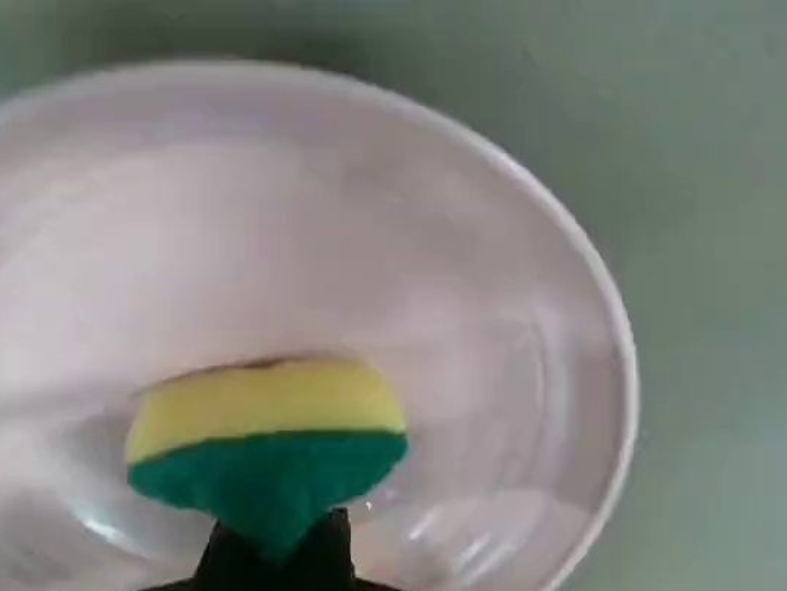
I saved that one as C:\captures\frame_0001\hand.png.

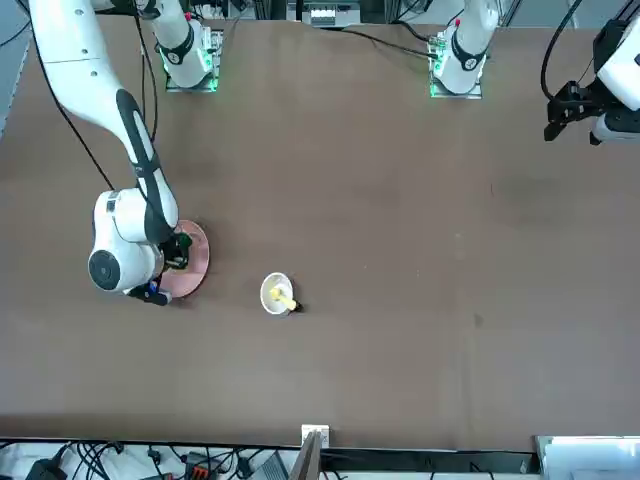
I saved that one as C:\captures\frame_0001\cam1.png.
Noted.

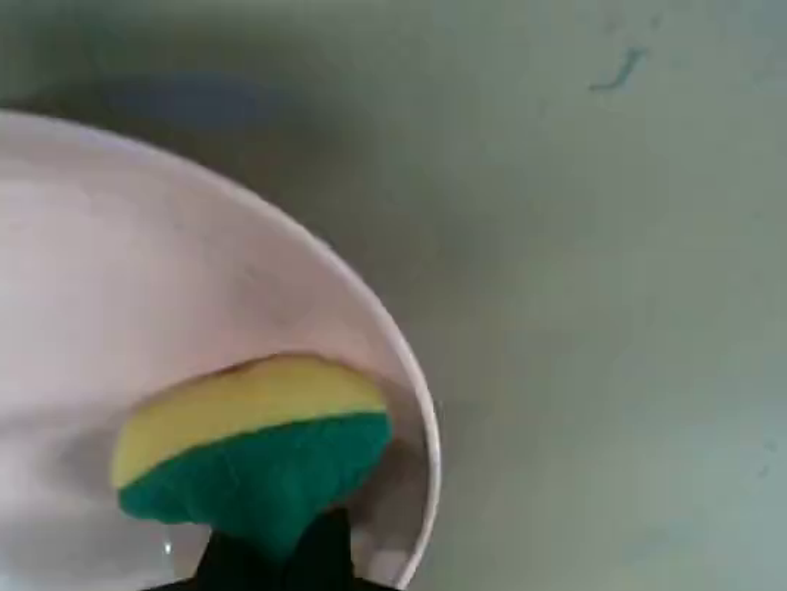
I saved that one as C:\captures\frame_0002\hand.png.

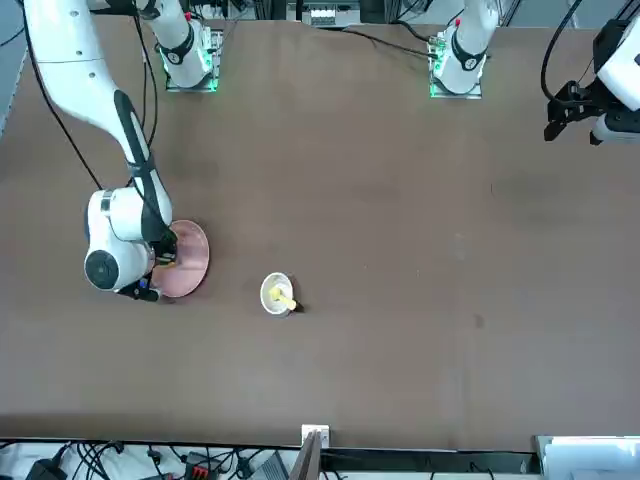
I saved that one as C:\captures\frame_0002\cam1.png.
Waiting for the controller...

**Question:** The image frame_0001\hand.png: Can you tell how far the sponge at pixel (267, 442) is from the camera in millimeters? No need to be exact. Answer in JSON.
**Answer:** {"estimate_mm": 138}

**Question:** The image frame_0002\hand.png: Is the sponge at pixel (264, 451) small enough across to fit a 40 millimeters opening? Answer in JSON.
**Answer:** {"estimate": false}

